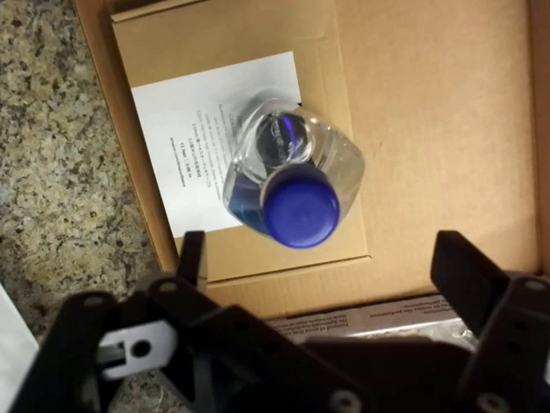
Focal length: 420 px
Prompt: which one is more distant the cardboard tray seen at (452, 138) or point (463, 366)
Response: cardboard tray seen at (452, 138)

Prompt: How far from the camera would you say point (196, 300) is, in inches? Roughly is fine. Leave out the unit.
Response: 4

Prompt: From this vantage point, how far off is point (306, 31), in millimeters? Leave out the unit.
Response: 319

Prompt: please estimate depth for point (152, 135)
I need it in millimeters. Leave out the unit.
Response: 335

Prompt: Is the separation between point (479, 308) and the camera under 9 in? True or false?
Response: true

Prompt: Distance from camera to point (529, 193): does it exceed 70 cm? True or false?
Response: false

